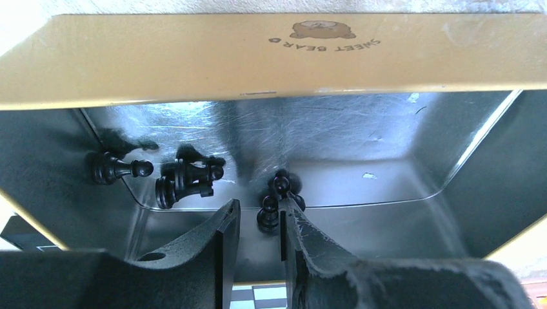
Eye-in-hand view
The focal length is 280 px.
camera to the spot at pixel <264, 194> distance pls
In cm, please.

16.5 cm

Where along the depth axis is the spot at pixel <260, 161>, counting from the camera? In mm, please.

146 mm

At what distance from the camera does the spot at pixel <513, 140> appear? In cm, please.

12.3 cm

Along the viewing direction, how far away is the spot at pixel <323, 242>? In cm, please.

8.7 cm

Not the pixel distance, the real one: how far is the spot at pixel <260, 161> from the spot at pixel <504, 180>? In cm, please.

11.7 cm

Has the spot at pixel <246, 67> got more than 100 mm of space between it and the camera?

nope

